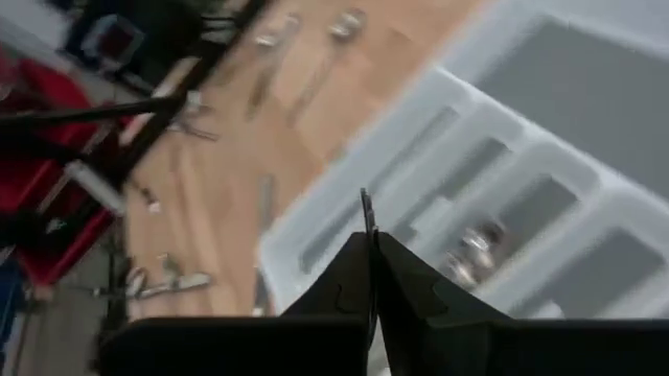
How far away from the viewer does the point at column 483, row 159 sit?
That's 30.2 centimetres.
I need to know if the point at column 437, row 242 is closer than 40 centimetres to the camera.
Yes
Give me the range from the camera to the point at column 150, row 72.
Depth: 259.1 centimetres.
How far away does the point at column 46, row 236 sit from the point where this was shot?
About 81.8 centimetres from the camera.
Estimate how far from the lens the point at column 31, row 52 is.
Looks like 160.1 centimetres.
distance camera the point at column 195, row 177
Around 60.0 centimetres.
